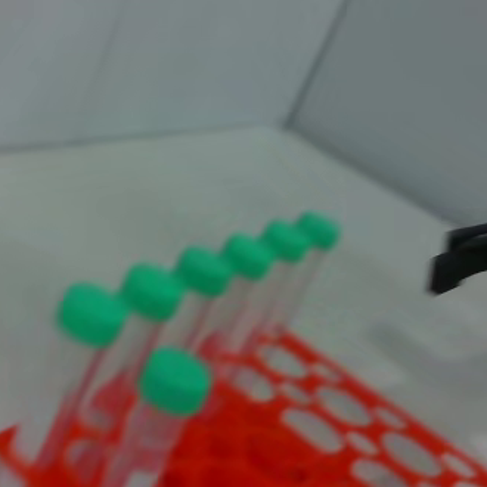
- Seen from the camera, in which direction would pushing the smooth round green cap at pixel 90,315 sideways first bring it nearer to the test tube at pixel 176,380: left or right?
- right
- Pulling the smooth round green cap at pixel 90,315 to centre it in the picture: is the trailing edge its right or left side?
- left
